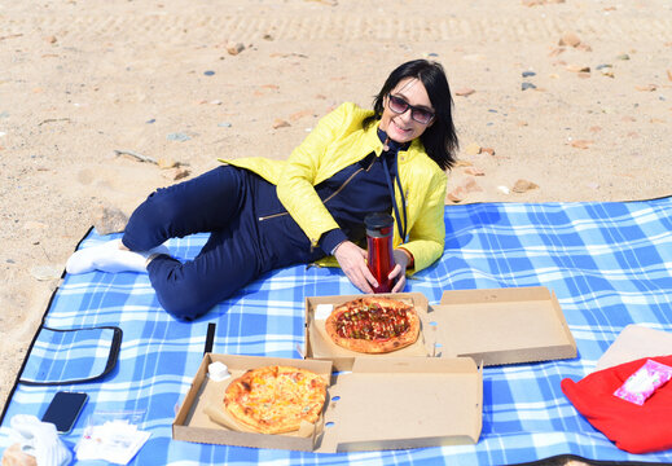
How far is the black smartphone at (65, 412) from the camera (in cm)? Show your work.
Edges: (83, 392), (61, 433)
Actual size parallel to the image plane ≈ 19.1 cm
Size in pixels = sqrt((83 - 61)^2 + (433 - 392)^2) = 47 px
Focal length ≈ 650 px
Depth = focal length * actual size / size in pixels = 650 * 19.1 / 47 = 264.1 cm
